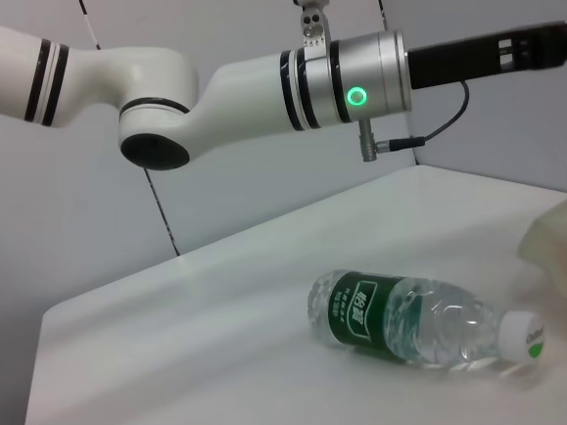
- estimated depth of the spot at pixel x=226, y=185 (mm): 861
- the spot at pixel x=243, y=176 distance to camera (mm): 864
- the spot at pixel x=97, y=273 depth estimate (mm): 831
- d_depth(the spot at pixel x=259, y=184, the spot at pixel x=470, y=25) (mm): 166
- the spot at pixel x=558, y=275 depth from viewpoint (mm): 393
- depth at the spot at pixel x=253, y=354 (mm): 516
